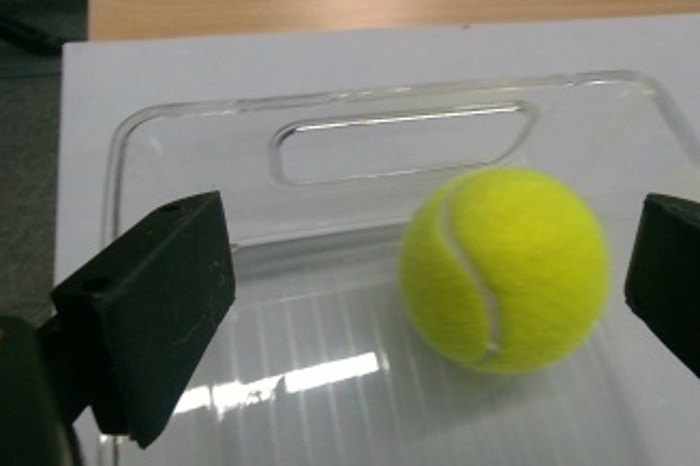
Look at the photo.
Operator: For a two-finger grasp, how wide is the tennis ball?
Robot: 6.0 centimetres
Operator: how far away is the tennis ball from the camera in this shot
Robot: 12.2 centimetres
